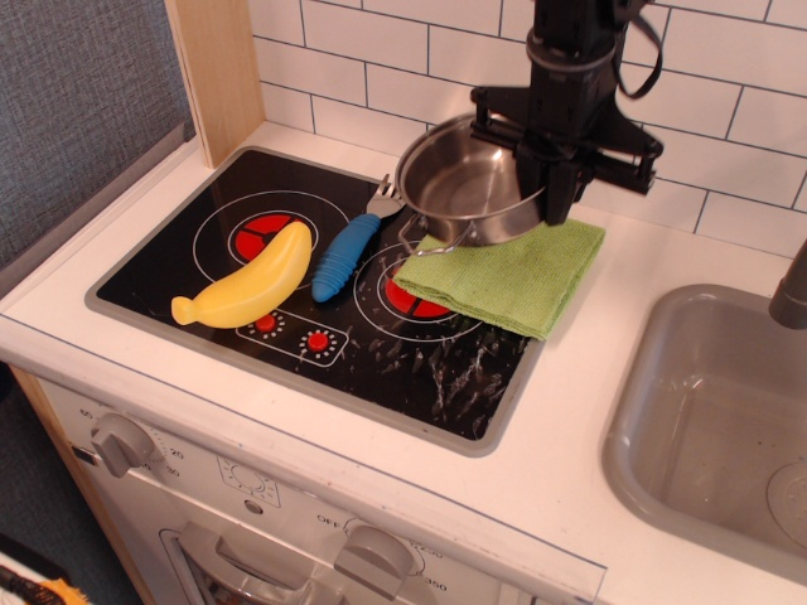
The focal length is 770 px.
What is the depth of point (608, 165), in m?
0.389
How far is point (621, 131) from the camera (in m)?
0.377
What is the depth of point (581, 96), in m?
0.356
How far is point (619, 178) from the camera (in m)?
0.389
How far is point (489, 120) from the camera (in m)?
0.416
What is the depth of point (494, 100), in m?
0.398
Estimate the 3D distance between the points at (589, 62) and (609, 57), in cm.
1.2
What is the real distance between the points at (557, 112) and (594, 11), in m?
0.058
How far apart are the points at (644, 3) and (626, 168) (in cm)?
8.0
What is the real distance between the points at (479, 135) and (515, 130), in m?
0.021
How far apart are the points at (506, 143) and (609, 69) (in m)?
0.066
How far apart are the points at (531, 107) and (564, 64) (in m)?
0.040
